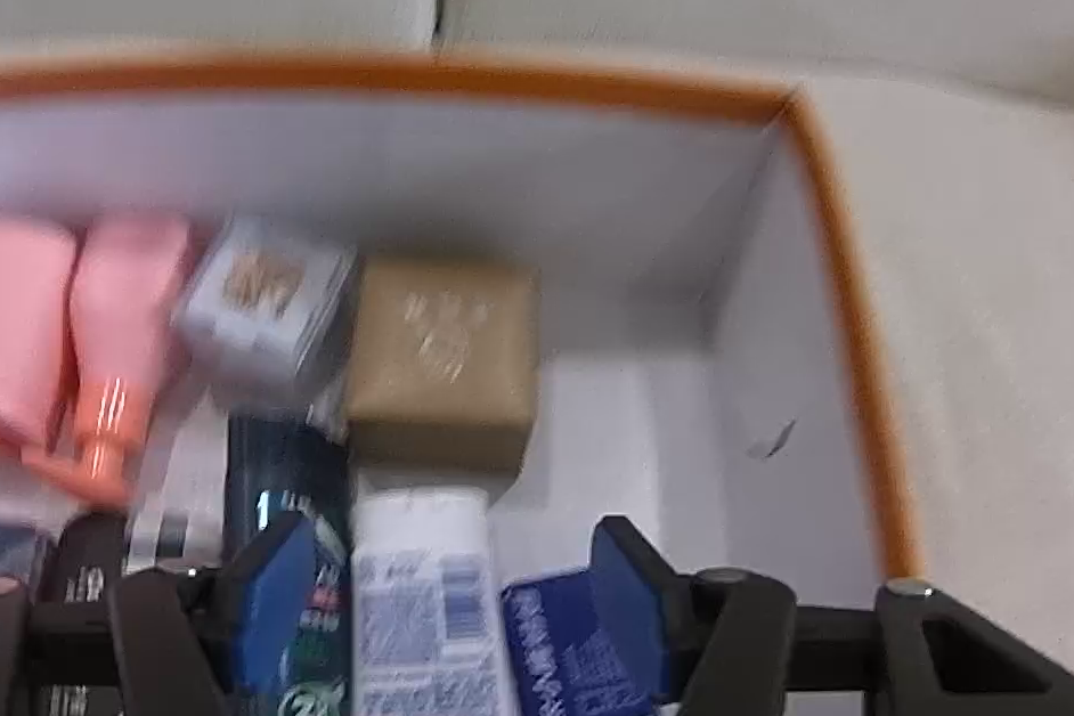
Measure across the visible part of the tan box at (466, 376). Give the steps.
Physical size ≈ 5.9 cm
Endpoints: (349, 368), (539, 381)
Size in pixels = √((539 - 349)² + (381 - 368)²) = 190 px
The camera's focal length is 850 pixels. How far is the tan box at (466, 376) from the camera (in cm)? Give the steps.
Distance from the camera = focal length × physical size / size in pixels = 850 × 5.9 / 190 = 26.4 cm
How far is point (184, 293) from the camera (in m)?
0.277
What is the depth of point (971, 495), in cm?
29.0
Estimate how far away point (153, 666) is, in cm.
7.2
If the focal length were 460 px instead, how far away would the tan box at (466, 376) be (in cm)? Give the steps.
Distance from the camera = focal length × physical size / size in pixels = 460 × 5.9 / 190 = 14.3 cm
